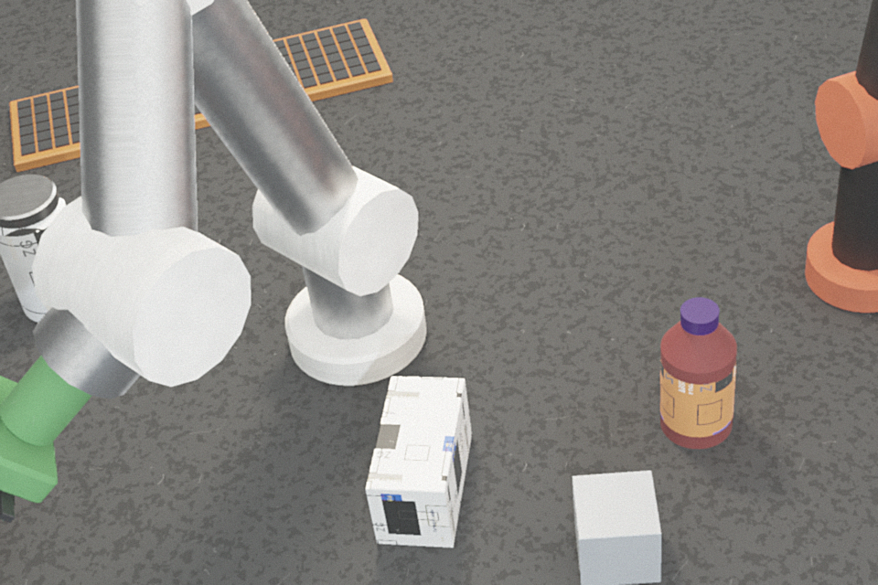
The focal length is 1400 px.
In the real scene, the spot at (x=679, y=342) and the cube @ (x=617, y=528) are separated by 16.4 cm, point to point.
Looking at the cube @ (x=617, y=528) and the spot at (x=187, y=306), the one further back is the cube @ (x=617, y=528).
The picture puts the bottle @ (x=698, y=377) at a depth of 110.6 cm.
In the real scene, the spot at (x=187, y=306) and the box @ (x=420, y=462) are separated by 28.2 cm, point to point.
